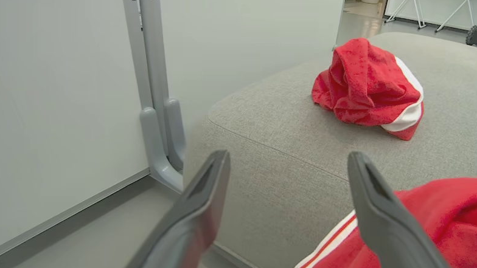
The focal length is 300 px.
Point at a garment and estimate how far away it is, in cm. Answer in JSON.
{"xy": [367, 87], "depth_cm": 36.3}
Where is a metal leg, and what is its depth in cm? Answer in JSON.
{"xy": [465, 2], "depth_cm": 323.6}
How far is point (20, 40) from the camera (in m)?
0.44
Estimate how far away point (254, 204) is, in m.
0.43
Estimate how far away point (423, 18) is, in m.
3.57
